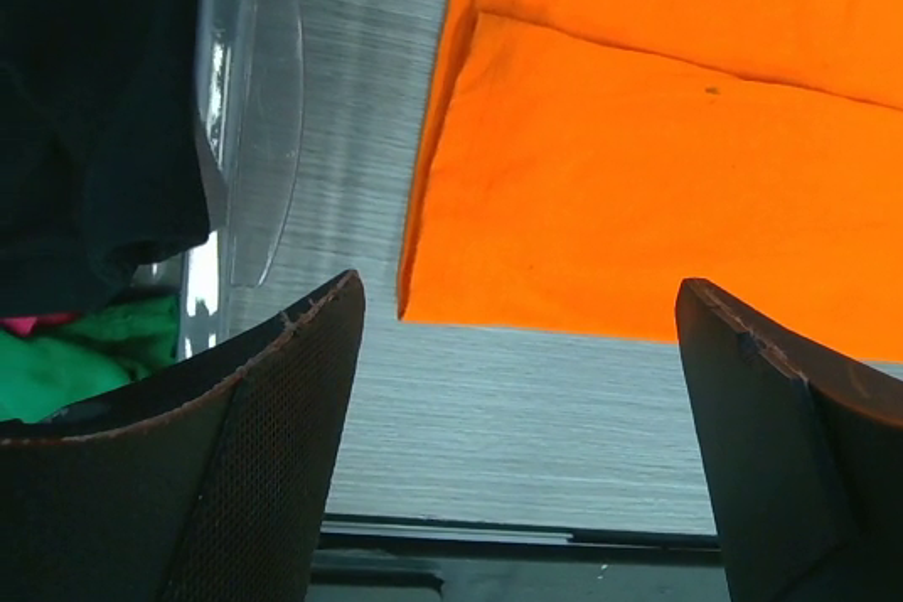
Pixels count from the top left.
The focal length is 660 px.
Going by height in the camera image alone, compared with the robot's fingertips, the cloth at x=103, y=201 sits higher.
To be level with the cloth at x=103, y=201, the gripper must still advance 1.1 inches.
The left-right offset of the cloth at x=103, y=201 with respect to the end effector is 4.3 inches left.
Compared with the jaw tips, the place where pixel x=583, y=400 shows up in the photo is lower.
